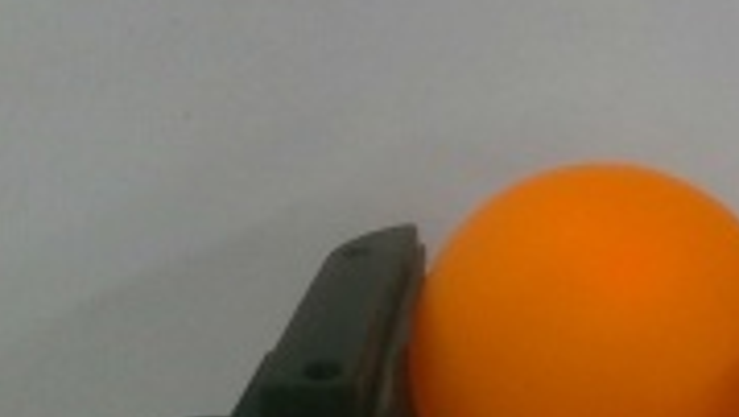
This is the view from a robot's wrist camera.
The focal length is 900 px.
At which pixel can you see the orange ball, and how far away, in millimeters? (600,357), 67 mm
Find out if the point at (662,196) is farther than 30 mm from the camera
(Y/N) Y
